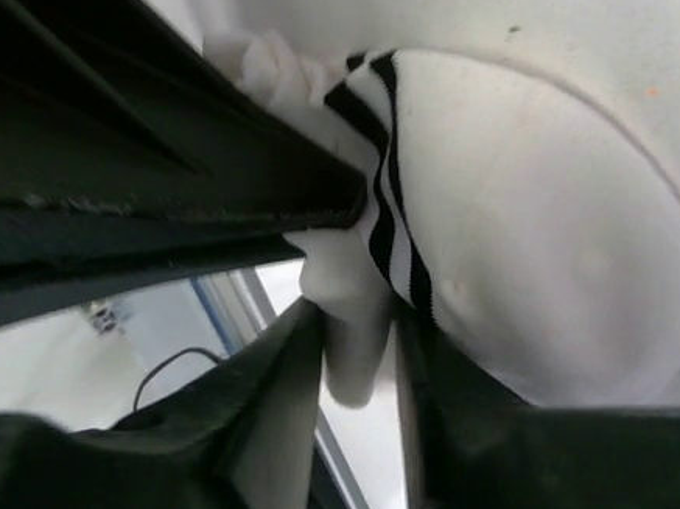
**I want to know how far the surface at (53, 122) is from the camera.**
10.2 centimetres

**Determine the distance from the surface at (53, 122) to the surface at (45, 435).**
7.7 centimetres

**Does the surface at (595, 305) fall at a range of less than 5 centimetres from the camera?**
No

